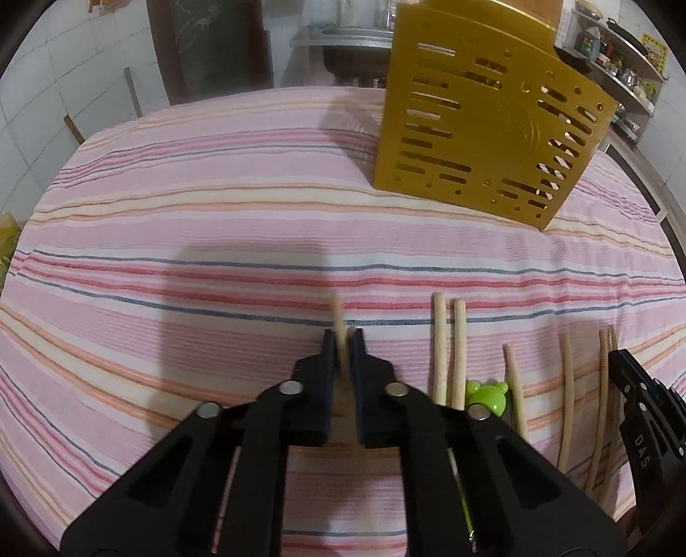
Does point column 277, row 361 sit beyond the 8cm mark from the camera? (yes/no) Yes.
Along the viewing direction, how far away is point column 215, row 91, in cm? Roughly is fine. About 113cm.
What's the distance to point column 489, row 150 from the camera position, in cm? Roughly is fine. About 14cm.
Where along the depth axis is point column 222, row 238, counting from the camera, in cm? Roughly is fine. About 15cm.
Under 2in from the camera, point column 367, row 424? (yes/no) No.
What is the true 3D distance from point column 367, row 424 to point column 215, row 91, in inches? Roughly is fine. About 67in.
